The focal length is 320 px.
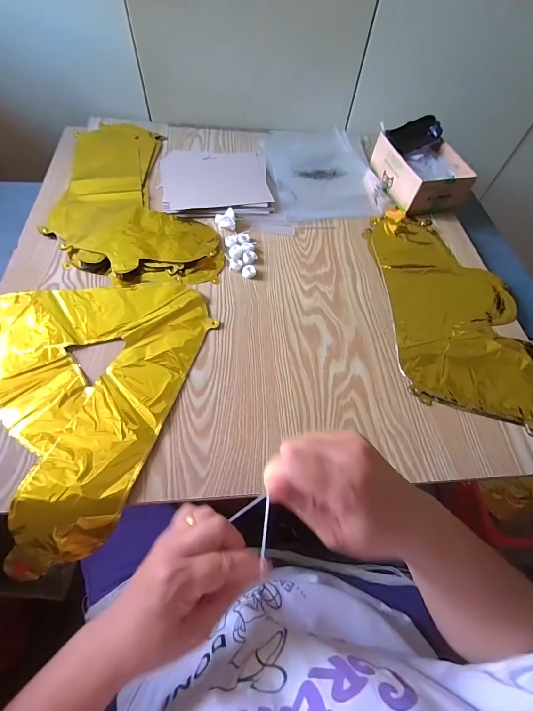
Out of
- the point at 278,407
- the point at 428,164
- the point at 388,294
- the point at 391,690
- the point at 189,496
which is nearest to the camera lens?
the point at 391,690

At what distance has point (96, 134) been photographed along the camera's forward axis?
0.691 m

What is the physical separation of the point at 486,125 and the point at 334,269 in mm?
726

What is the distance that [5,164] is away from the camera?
2.923 ft

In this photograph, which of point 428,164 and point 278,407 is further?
point 428,164

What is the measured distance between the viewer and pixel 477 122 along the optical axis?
0.858 meters

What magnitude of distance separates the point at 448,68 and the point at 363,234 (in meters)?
0.612

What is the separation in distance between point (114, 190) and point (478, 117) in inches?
37.12

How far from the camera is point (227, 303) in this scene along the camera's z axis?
49.4cm

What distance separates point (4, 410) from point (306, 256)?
0.486 meters

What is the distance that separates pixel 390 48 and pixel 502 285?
0.728m

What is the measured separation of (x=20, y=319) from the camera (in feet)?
1.482

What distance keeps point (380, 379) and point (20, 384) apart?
468 mm

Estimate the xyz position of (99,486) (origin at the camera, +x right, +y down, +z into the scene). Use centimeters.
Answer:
(-17.9, 14.0, 34.3)

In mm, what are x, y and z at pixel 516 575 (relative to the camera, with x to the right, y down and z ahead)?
(209, 184, 268)

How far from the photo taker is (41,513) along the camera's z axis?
0.329 meters

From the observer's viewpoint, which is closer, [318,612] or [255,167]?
[318,612]

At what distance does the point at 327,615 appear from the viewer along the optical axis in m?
0.365

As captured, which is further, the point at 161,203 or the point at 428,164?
the point at 428,164

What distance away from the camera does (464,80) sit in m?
0.817

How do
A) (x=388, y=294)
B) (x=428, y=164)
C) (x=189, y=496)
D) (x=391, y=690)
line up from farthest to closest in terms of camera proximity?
(x=428, y=164) → (x=388, y=294) → (x=189, y=496) → (x=391, y=690)

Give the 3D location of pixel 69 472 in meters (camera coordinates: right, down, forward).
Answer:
(-0.214, 0.126, 0.347)

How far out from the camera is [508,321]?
0.520 metres
